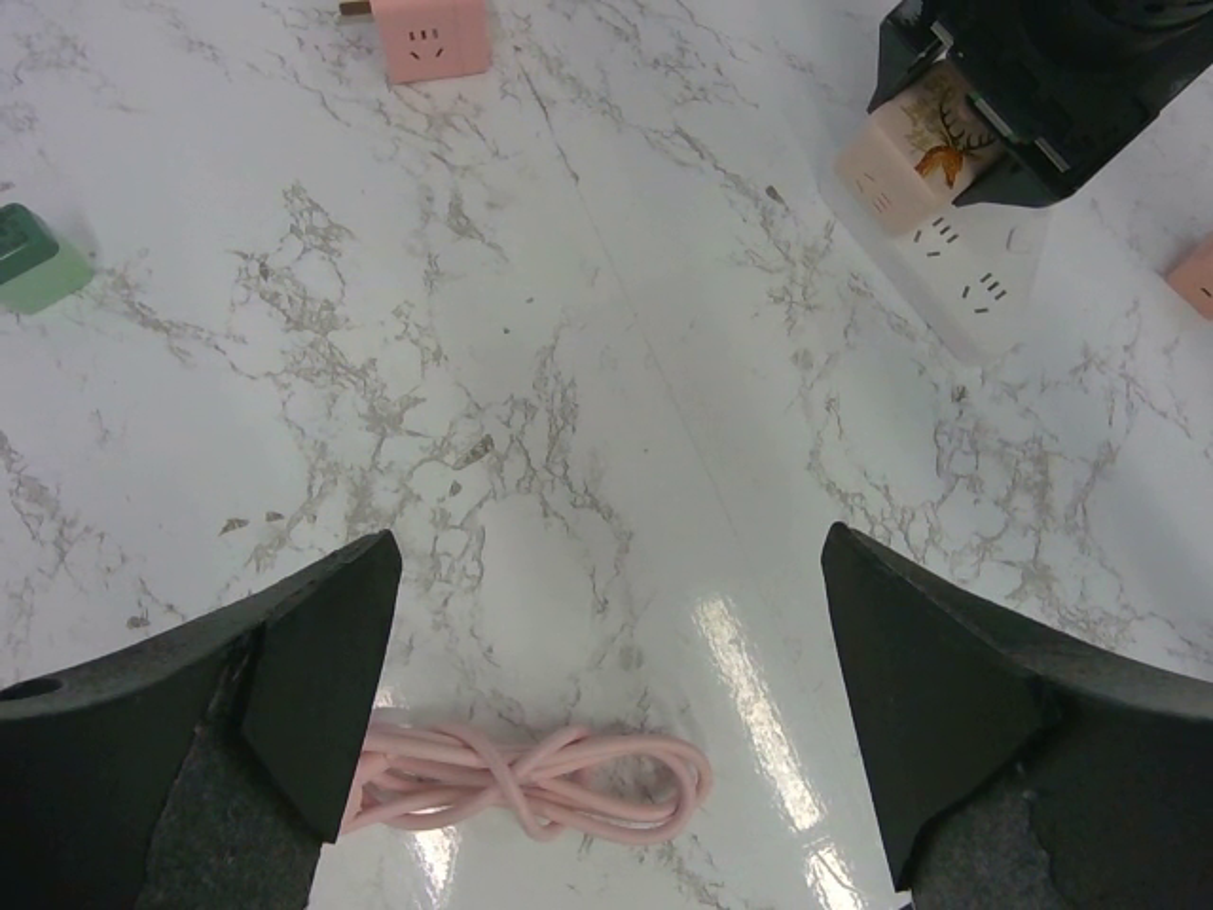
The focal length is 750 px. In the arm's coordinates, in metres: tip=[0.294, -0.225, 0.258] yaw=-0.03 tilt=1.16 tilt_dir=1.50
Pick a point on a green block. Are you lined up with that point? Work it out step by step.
Green block: at (44, 270)
Going straight down, the gripper lands at: (563, 621)
Gap right in the picture: about -0.261 m
Gap up in the picture: about 0.165 m
Picture right, in the arm's axes = (cos(yaw), sin(yaw)) = (cos(-0.03), sin(-0.03)) = (1.000, -0.030)
Picture up, in the arm's axes = (-sin(yaw), cos(yaw)) = (0.030, 1.000)
Move = gap right * picture right + gap up * picture up = -0.261 * (1.000, -0.030) + 0.165 * (0.030, 1.000) = (-0.256, 0.173) m
Goal = tip + move = (0.294, -0.225) + (-0.256, 0.173) = (0.038, -0.052) m
Length of the move = sqrt((-0.256)^2 + 0.173^2) = 0.309 m
Lined up (within 0.02 m)? 0.309 >= 0.02, so no
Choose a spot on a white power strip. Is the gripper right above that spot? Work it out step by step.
White power strip: at (967, 266)
Going straight down, the gripper lands at: (563, 621)
Gap right in the picture: about 0.223 m
Gap up in the picture: about 0.196 m
Picture right, in the arm's axes = (cos(yaw), sin(yaw)) = (cos(-0.03), sin(-0.03)) = (1.000, -0.030)
Picture up, in the arm's axes = (-sin(yaw), cos(yaw)) = (0.030, 1.000)
Move = gap right * picture right + gap up * picture up = 0.223 * (1.000, -0.030) + 0.196 * (0.030, 1.000) = (0.229, 0.189) m
Goal = tip + move = (0.294, -0.225) + (0.229, 0.189) = (0.523, -0.036) m
Length of the move = sqrt(0.229^2 + 0.189^2) = 0.297 m
Lined up (within 0.02 m)? 0.297 >= 0.02, so no
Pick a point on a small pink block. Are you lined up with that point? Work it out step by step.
Small pink block: at (436, 38)
Going straight down, the gripper lands at: (563, 621)
Gap right in the picture: about -0.078 m
Gap up in the picture: about 0.314 m
Picture right, in the arm's axes = (cos(yaw), sin(yaw)) = (cos(-0.03), sin(-0.03)) = (1.000, -0.030)
Picture up, in the arm's axes = (-sin(yaw), cos(yaw)) = (0.030, 1.000)
Move = gap right * picture right + gap up * picture up = -0.078 * (1.000, -0.030) + 0.314 * (0.030, 1.000) = (-0.069, 0.316) m
Goal = tip + move = (0.294, -0.225) + (-0.069, 0.316) = (0.225, 0.091) m
Length of the move = sqrt((-0.069)^2 + 0.316^2) = 0.323 m
Lined up (within 0.02 m)? 0.323 >= 0.02, so no
